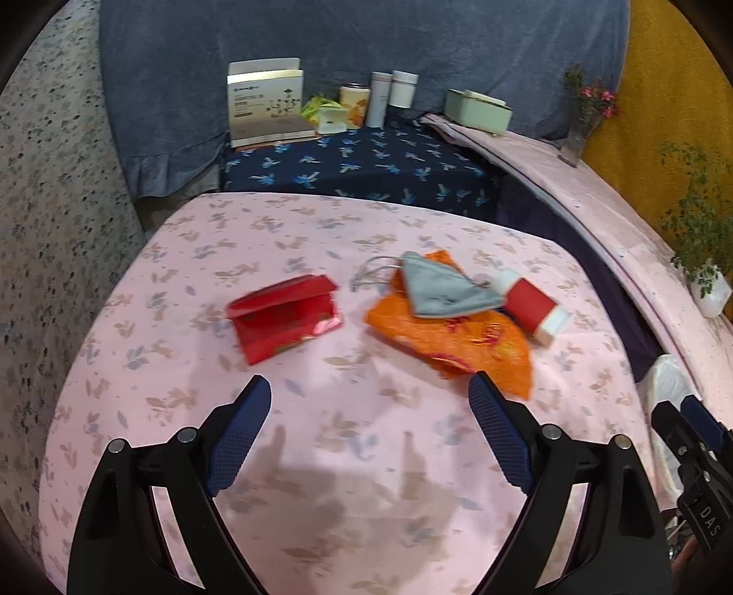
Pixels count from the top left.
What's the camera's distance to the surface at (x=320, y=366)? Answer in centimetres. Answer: around 21.9 cm
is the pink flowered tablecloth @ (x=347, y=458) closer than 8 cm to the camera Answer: no
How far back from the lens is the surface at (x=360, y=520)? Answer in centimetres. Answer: around 14.6 cm
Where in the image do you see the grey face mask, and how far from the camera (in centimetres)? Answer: (x=440, y=289), 21.3 cm
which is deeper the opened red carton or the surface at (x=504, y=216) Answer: the surface at (x=504, y=216)
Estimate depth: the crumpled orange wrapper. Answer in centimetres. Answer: around 19.9 cm
